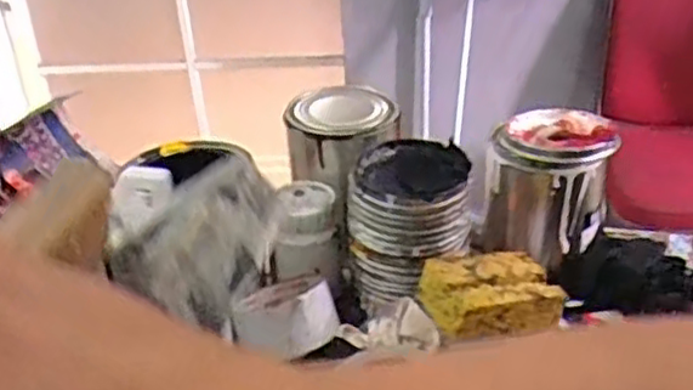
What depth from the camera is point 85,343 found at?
0.17 metres

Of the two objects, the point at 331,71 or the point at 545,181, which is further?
the point at 331,71

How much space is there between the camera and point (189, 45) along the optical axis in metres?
2.28

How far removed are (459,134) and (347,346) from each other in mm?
1572

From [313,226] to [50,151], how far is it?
227 mm

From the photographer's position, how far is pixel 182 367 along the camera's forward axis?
0.18 m

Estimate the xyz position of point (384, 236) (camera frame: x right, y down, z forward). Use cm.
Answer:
(3.2, 3.4, 66.2)

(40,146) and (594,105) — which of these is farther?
(594,105)

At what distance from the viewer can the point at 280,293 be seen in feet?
2.26

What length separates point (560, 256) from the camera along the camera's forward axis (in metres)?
0.75

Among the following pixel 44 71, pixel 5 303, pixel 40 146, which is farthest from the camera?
pixel 44 71

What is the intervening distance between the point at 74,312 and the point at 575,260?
635mm

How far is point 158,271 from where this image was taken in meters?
0.25

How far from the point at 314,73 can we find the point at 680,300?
156.7 cm

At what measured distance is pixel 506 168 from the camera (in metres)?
0.71

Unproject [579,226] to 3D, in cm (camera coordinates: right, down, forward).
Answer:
(21.4, 2.9, 71.8)

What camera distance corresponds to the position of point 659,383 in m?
0.29

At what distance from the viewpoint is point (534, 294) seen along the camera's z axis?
0.60m

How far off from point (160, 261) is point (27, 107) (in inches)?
87.82

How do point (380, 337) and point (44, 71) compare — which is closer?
point (380, 337)

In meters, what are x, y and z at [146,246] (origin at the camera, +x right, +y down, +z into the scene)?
(-0.073, 0.019, 0.296)

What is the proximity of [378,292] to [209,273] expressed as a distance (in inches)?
17.22

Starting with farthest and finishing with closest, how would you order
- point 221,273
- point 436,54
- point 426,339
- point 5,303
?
point 436,54 > point 426,339 > point 221,273 > point 5,303
